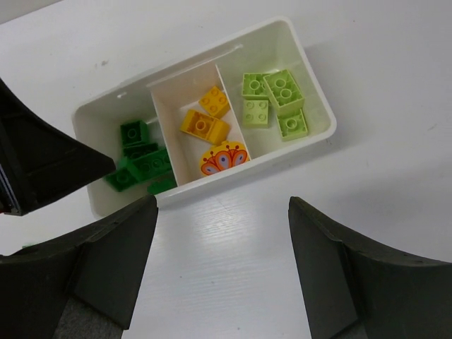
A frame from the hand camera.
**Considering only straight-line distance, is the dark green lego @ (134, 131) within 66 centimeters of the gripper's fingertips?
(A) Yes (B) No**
A

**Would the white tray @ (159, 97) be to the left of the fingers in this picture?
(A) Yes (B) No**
A

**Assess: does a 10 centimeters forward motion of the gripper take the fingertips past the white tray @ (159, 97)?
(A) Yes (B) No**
B

